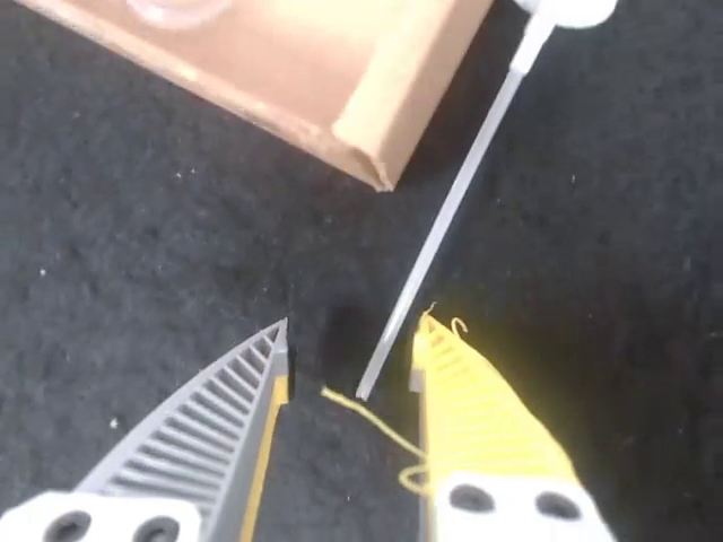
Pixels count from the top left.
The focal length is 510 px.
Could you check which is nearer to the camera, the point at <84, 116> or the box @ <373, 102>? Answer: box @ <373, 102>
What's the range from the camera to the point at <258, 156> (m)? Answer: 0.150
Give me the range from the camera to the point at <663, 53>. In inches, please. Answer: 5.1
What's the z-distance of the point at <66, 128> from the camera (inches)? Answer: 6.4
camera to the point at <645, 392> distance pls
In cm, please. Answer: 13.2
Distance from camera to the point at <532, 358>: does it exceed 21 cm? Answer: No.
